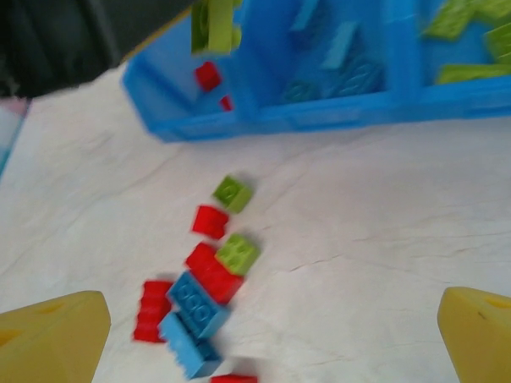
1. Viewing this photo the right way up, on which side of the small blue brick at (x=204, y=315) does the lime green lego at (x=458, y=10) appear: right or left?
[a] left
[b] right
[b] right
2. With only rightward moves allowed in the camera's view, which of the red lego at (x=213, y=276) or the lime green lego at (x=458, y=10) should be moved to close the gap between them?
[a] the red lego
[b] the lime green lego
[a] the red lego
